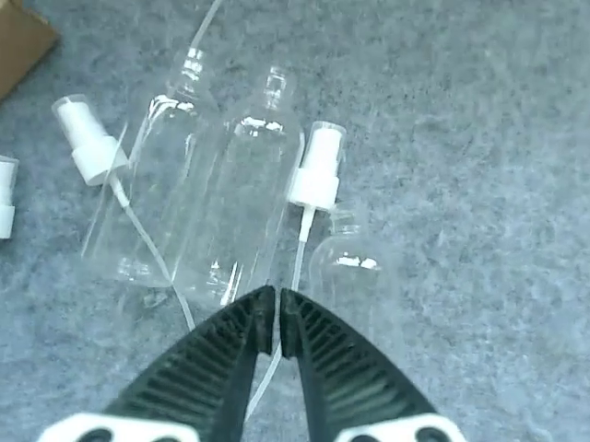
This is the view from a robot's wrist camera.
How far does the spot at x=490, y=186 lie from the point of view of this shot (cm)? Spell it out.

Twenty-one centimetres.

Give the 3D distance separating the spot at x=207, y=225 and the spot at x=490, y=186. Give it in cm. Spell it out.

Fifteen centimetres.

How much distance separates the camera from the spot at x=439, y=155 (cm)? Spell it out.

Twenty-two centimetres.

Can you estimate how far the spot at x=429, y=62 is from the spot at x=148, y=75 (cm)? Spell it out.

Fifteen centimetres.

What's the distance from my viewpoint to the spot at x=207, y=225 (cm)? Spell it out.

Twenty-two centimetres.

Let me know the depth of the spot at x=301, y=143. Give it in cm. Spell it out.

Twenty-two centimetres.

